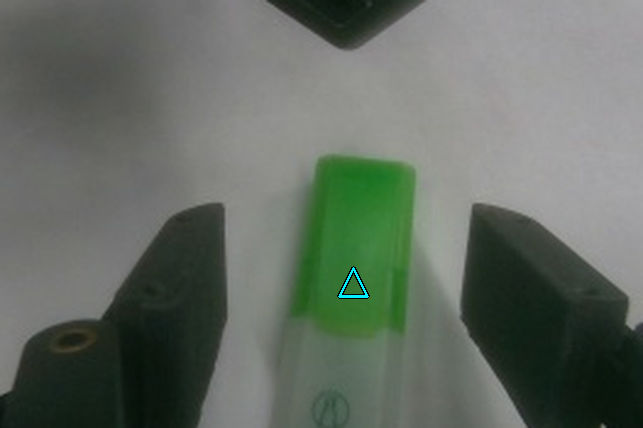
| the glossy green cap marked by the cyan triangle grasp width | 1 inch |
